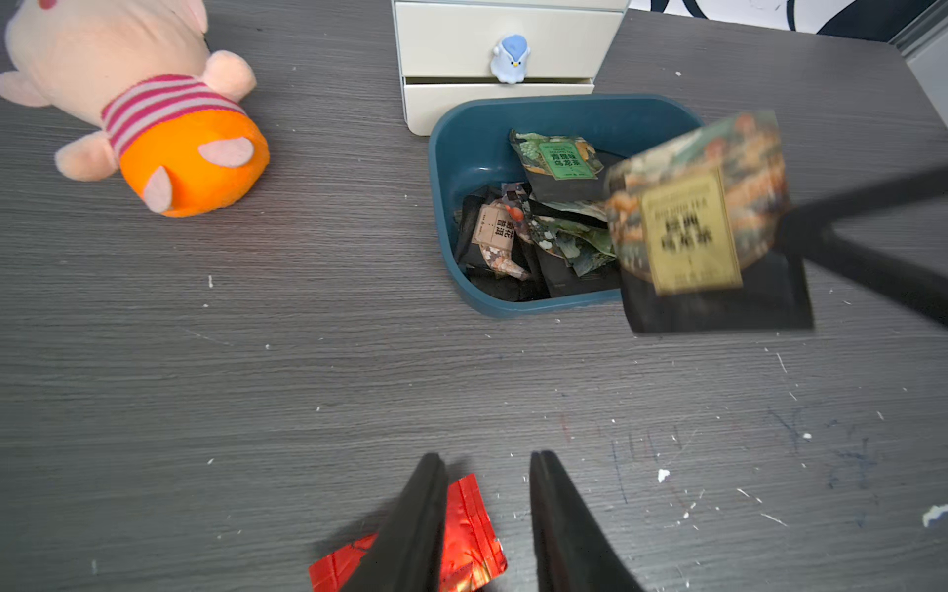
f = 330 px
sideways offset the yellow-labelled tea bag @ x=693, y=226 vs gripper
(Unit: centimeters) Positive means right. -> 9.6
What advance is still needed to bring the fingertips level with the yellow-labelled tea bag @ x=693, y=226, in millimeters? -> 83
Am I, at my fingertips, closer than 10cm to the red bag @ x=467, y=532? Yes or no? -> No.
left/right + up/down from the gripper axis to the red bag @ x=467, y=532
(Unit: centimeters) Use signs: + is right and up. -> [-0.8, -12.9]
